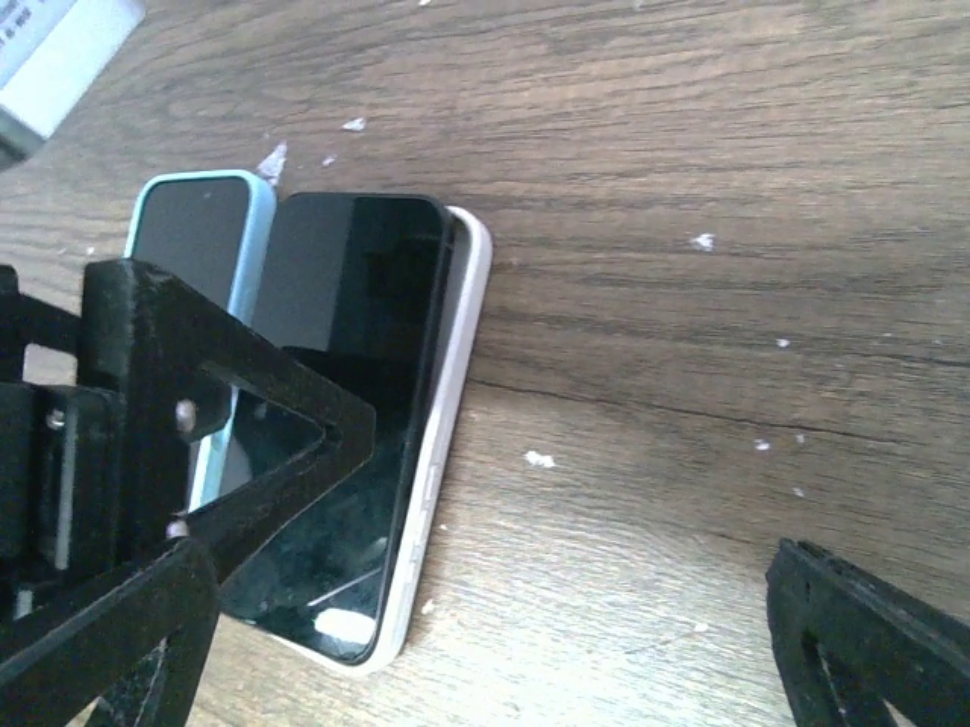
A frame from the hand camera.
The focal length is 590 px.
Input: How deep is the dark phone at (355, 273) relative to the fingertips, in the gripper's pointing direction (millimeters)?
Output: 117 mm forward.
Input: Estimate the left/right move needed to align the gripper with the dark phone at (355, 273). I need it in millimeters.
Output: 45 mm to the left, more or less.
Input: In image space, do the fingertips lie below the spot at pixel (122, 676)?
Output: No.
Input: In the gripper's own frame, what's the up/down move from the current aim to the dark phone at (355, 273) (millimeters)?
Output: Just 16 mm up.
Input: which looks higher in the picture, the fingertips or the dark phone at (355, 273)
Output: The dark phone at (355, 273) is higher in the picture.
